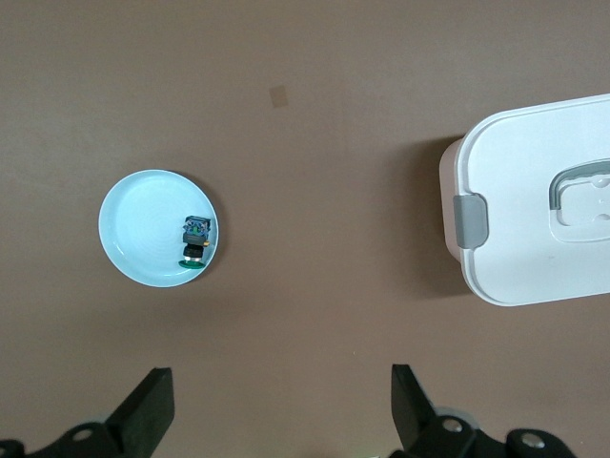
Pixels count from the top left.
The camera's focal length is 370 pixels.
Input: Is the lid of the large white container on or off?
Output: On and shut
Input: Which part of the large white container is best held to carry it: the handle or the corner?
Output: Handle
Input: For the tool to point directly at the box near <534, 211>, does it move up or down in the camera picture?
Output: up
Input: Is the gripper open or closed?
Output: Wide open
